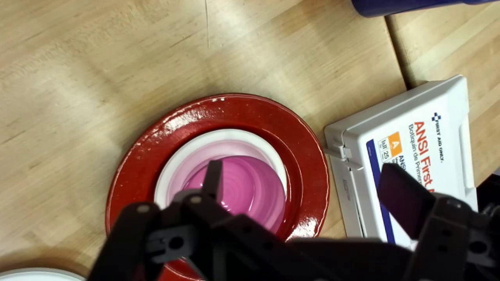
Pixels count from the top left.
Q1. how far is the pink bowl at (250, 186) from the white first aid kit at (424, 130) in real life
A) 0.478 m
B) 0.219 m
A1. B) 0.219 m

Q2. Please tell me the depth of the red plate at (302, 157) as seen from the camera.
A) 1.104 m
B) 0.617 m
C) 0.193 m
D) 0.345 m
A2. D) 0.345 m

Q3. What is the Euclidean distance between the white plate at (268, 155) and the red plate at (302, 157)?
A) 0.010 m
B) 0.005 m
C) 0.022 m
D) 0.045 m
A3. D) 0.045 m

